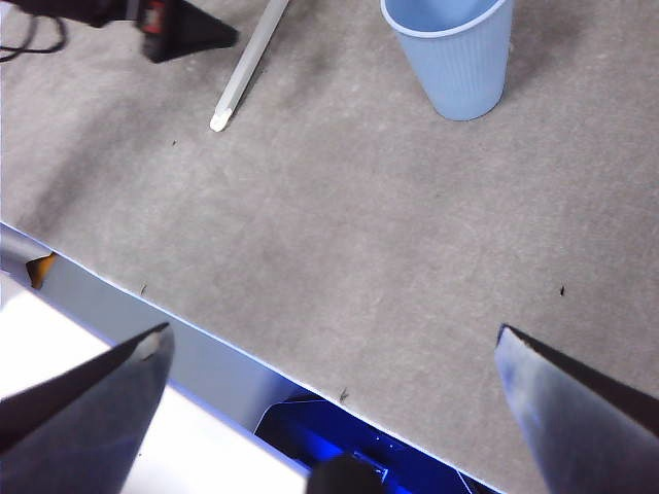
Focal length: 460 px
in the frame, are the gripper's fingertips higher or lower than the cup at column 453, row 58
Lower
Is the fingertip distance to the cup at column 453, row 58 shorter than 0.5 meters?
Yes
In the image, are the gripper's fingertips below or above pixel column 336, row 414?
Above
